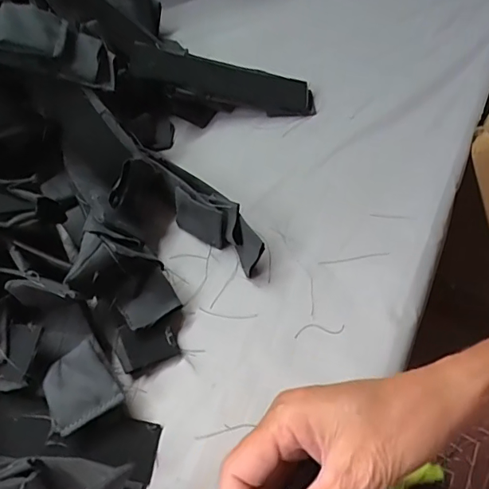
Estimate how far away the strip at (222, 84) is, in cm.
50.5
